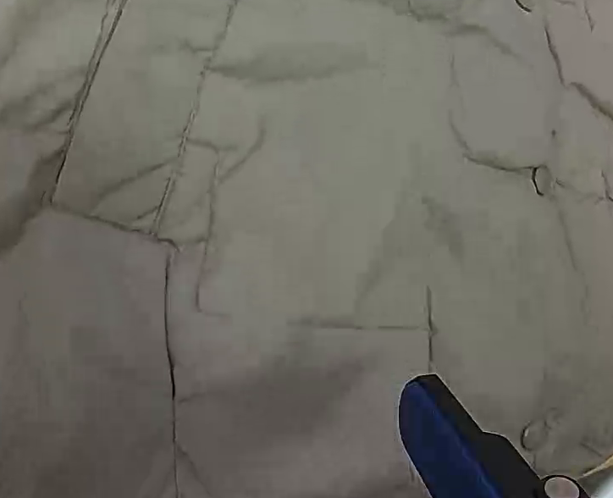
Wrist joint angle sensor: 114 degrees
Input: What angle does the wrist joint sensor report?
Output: The wrist joint sensor reports 114 degrees.
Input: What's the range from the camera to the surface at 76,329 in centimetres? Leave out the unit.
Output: 14.7
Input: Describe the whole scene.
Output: A pale greyish-green piece of cloth with seams and creases fills the view, and it looks like part of a garment. A blue and black gripper finger reaches in from the lower right. The lighting is rather dim.
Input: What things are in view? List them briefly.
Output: greyish-green cloth with seams, blue and black gripper finger
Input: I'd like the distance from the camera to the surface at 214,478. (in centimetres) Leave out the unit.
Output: 16.1
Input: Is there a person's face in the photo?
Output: No, there is no face in the photo.
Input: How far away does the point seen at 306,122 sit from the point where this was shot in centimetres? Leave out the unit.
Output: 18.8
